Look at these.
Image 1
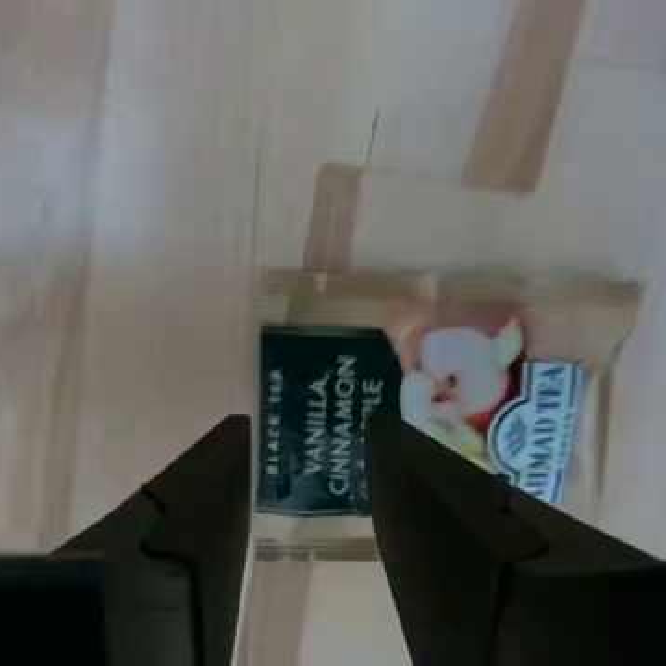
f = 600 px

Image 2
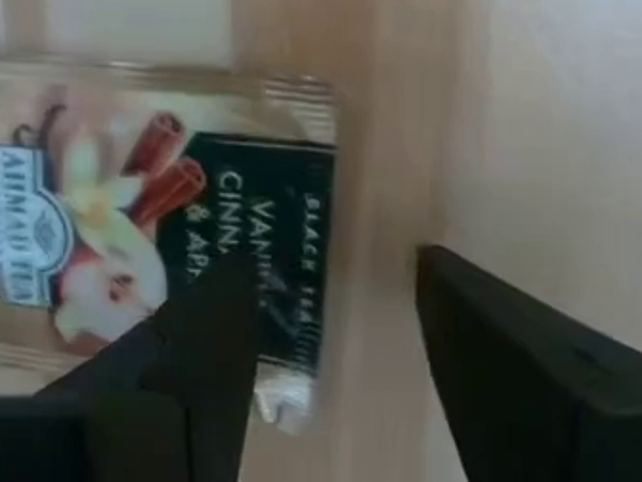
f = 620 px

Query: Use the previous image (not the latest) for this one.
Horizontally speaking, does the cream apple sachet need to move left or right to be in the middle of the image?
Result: left
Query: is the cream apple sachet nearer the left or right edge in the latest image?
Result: left
